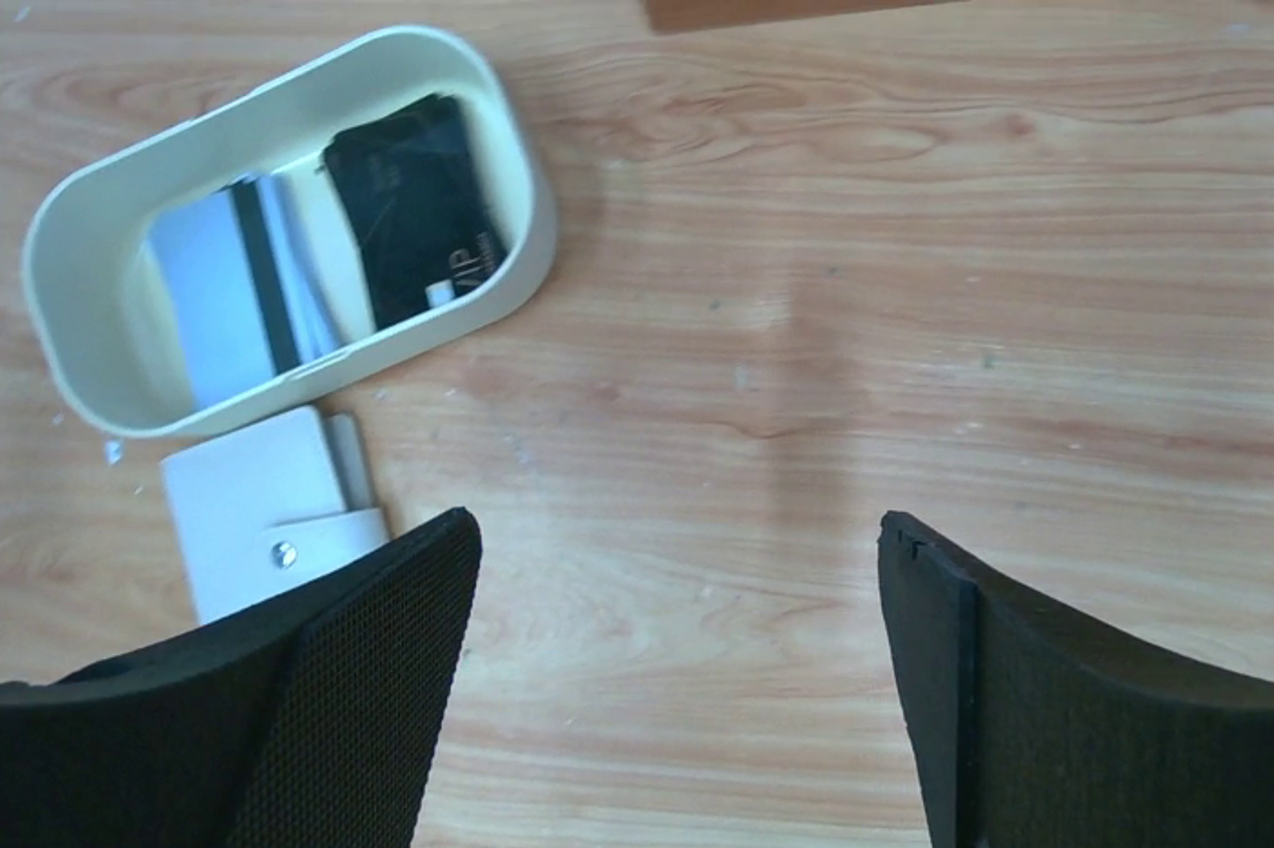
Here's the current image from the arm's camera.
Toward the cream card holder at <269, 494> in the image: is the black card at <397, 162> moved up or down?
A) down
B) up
A
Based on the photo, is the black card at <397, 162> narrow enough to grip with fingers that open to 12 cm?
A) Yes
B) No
A
